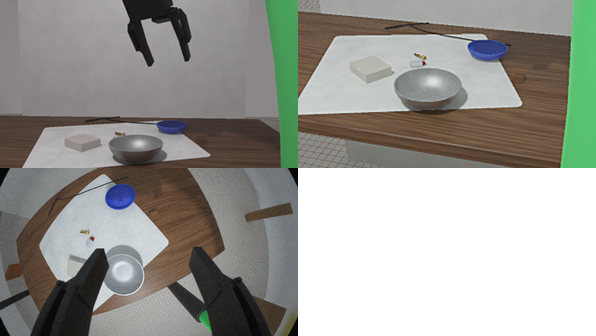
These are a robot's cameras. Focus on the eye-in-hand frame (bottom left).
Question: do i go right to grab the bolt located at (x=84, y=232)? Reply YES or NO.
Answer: NO

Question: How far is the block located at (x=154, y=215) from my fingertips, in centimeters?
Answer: 24 cm

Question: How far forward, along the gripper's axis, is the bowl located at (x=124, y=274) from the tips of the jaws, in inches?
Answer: 6 in

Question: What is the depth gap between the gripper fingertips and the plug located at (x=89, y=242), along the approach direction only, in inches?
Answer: 7 in

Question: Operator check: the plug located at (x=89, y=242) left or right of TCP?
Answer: left

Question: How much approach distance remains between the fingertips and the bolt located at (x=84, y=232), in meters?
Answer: 0.20 m

